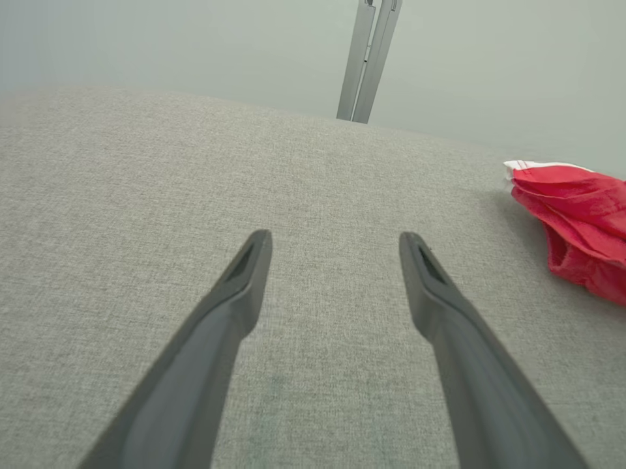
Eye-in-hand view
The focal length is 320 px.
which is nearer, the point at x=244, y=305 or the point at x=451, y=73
That would be the point at x=244, y=305.

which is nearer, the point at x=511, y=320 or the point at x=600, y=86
That would be the point at x=511, y=320.

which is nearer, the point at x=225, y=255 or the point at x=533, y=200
That would be the point at x=225, y=255.

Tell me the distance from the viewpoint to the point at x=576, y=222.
I'd say 210mm.

